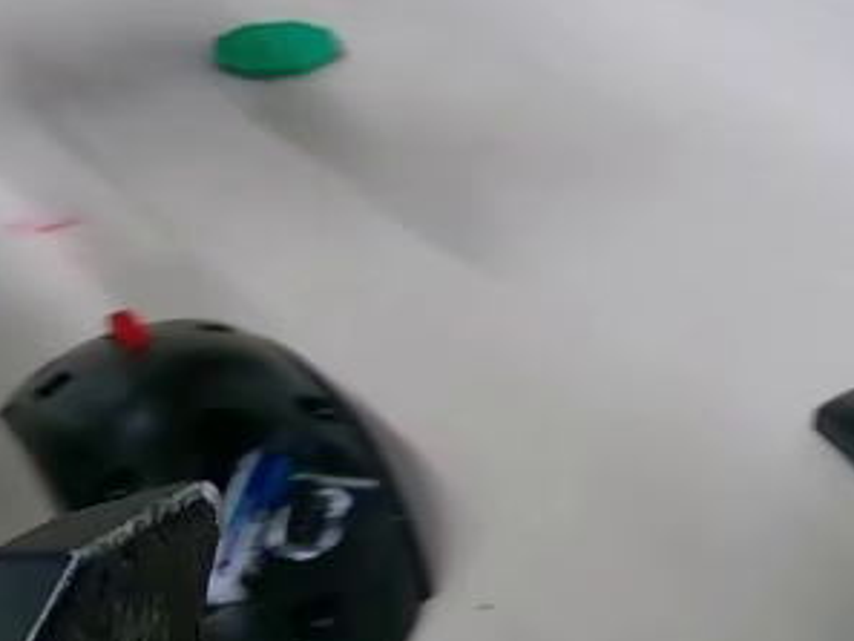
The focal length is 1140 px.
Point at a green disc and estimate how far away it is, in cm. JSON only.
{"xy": [274, 47], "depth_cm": 43.6}
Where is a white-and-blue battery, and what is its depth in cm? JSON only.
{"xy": [248, 515], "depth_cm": 20.0}
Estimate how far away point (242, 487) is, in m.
0.20
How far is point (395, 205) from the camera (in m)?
0.34
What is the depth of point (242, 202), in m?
0.34
